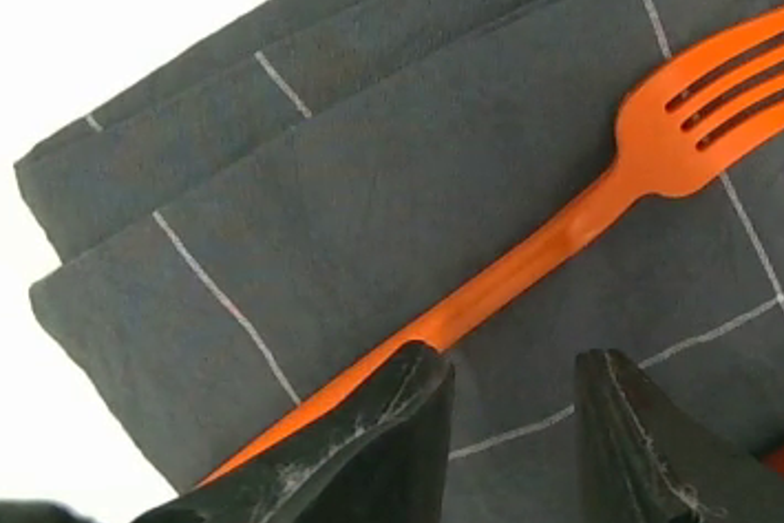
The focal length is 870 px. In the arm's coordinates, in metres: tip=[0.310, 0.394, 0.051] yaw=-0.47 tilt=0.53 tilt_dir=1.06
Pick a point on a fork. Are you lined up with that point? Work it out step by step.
Fork: pixel (714, 104)
Going straight down, the gripper lands at: (509, 313)
Gap right in the image ≈ 0.036 m
Gap up in the image ≈ 0.041 m
Image right, in the arm's axes = (cos(yaw), sin(yaw)) = (cos(-0.47), sin(-0.47)) = (0.892, -0.453)
Image up, in the arm's axes = (-sin(yaw), cos(yaw)) = (0.453, 0.892)
Move = gap right * image right + gap up * image up = 0.036 * (0.892, -0.453) + 0.041 * (0.453, 0.892) = (0.051, 0.020) m
Target = tip + move = (0.310, 0.394) + (0.051, 0.020) = (0.361, 0.414) m
Length of the move = sqrt(0.051^2 + 0.020^2) = 0.055 m
Lined up (within 0.02 m)? 0.055 >= 0.02, so no
